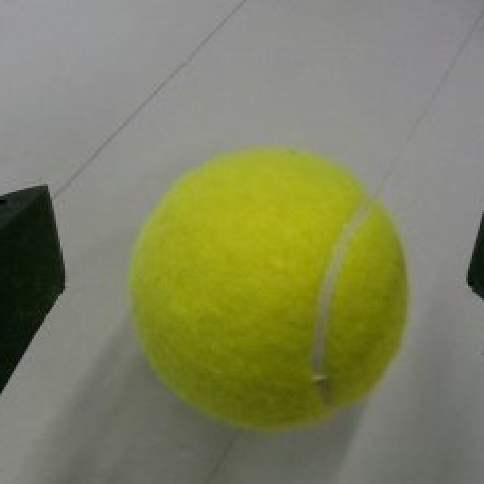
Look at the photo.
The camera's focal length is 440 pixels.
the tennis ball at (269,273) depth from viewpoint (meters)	0.08
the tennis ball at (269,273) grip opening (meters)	0.06
